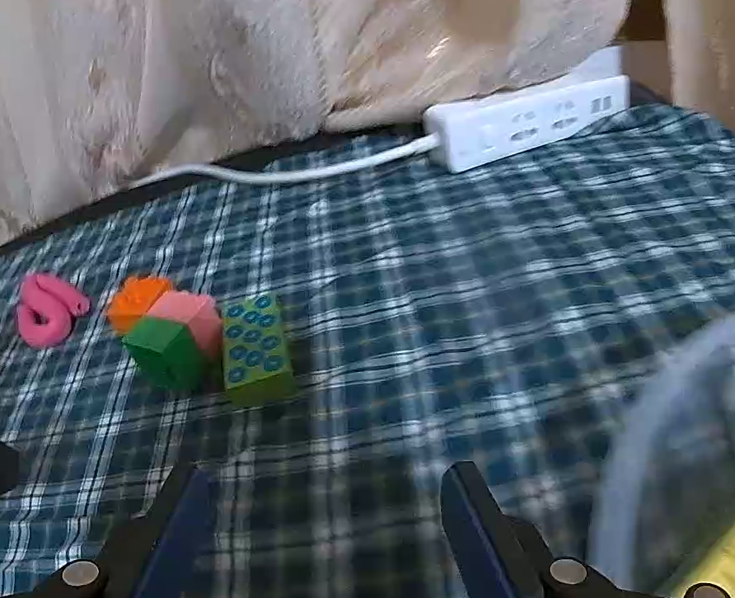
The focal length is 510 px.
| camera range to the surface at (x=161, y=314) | 234 millimetres. |
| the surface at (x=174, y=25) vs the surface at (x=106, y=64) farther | The surface at (x=106, y=64). |
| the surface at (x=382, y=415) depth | 202 millimetres. |
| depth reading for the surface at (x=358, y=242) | 302 millimetres. |
